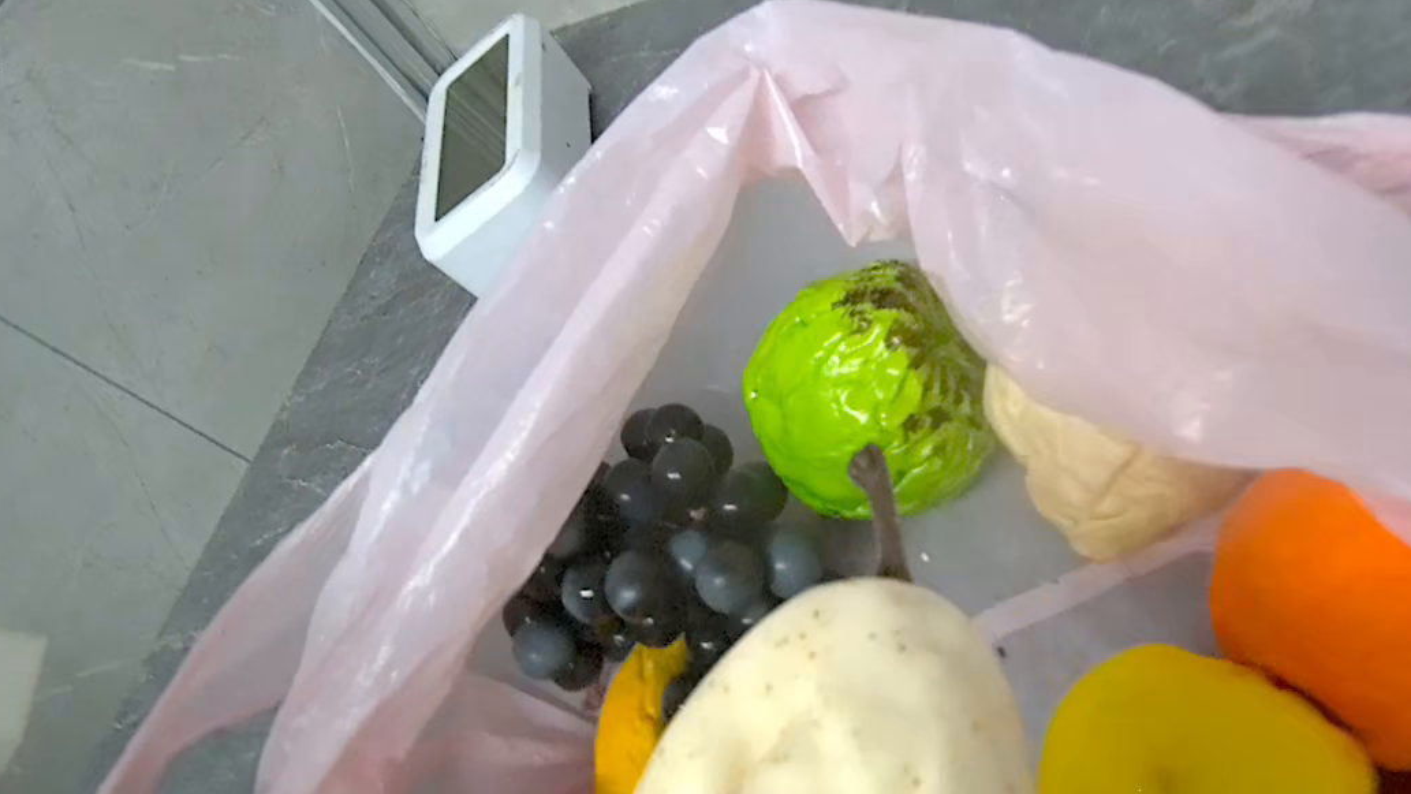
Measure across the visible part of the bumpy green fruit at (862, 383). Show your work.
Physical size ≈ 6.5 cm
Endpoints: (815, 281), (922, 511)
Size in pixels = √((922 - 815)² + (511 - 281)²) = 254 px
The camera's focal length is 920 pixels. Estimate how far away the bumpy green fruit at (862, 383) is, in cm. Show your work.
Depth = focal length × physical size / size in pixels = 920 × 6.5 / 254 = 23.5 cm
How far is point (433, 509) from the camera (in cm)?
23.4
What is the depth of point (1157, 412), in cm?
15.0
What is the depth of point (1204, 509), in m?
0.23
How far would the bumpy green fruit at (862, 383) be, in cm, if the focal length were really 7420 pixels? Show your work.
Depth = focal length × physical size / size in pixels = 7420 × 6.5 / 254 = 189.9 cm
